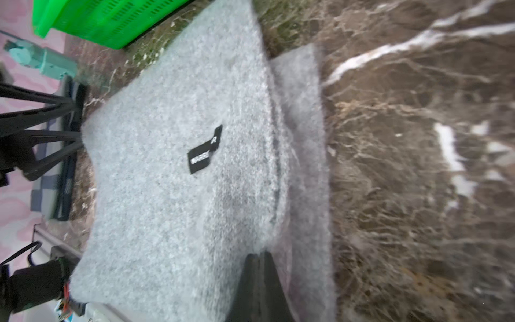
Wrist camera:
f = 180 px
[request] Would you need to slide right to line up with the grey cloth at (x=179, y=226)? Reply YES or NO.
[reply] NO
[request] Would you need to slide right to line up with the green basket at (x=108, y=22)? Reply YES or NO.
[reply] NO
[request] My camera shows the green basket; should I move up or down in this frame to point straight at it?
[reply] up
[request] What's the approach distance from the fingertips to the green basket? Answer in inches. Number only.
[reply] 9.6
